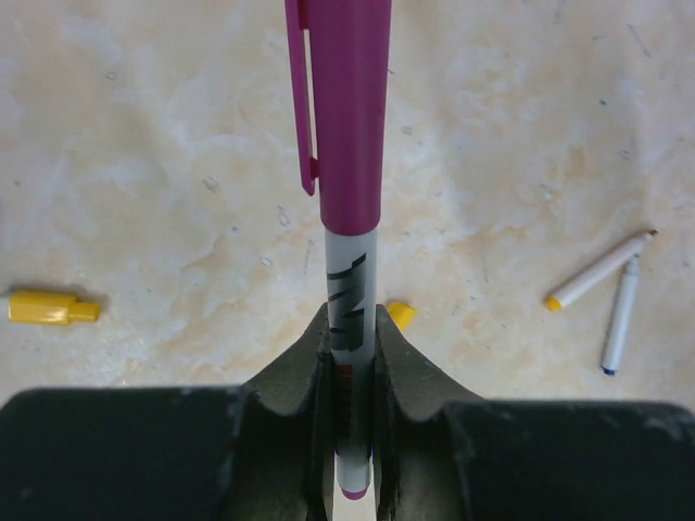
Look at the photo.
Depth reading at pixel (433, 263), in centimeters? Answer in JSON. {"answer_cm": 24.5}
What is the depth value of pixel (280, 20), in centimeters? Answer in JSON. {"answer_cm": 19.8}
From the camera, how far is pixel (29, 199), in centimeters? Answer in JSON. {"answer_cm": 19.1}
